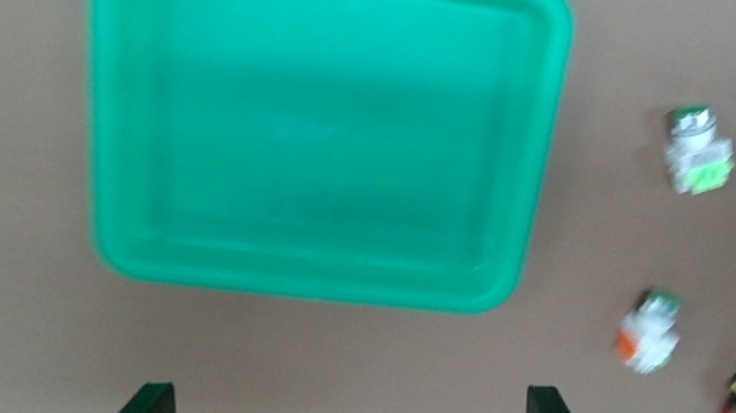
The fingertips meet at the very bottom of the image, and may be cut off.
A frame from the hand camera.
Looking at this frame, how far are the fingertips from the green tray at (321, 120)? 0.319 metres
